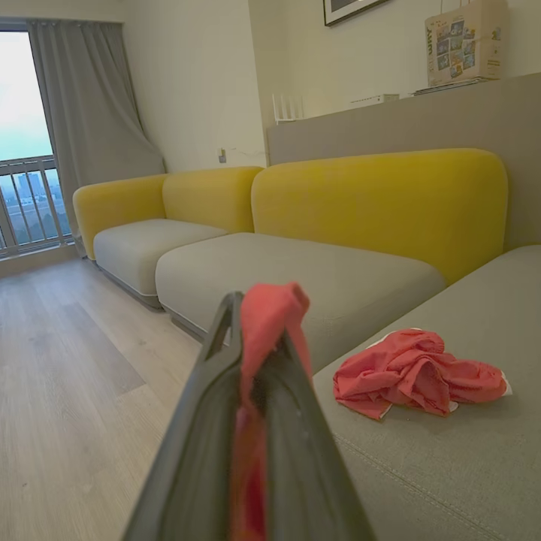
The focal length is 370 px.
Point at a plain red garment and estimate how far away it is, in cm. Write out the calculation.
Pixel: (401, 373)
Endpoints: (334, 377), (499, 369)
Span in the image = sqrt((499 - 334)^2 + (377 - 369)^2) = 165 px
True span: about 23.3 cm
Distance from the camera = focal length * true span / span in the image = 370 * 23.3 / 165 = 52.2 cm
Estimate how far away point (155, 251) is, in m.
1.837
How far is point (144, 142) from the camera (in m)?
3.446
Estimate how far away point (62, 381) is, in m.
1.408
